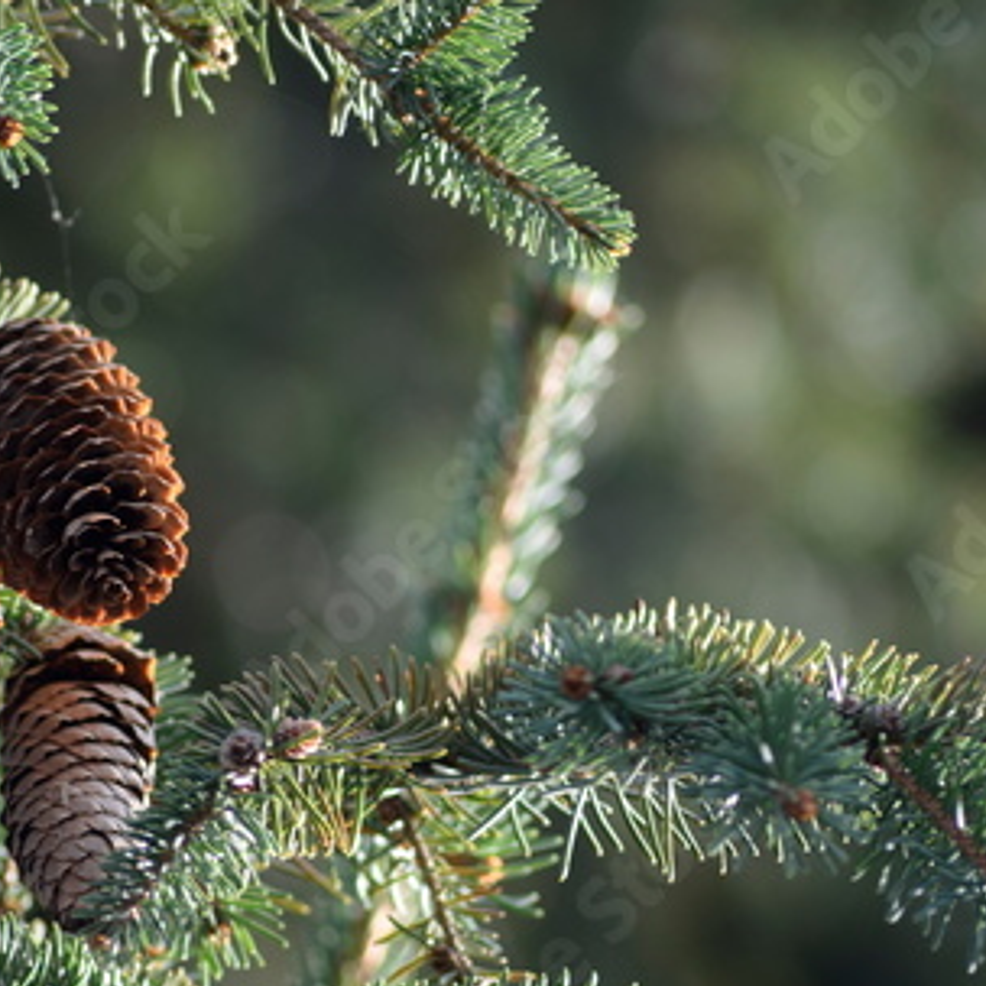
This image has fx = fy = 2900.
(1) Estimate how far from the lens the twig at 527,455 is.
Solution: 0.768 metres
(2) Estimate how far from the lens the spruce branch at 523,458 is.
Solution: 0.768 metres
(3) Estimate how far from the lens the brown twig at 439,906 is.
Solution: 0.625 metres
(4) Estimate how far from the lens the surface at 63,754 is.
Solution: 0.597 metres
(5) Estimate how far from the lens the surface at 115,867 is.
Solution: 0.568 metres
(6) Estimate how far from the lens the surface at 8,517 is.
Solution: 0.608 metres
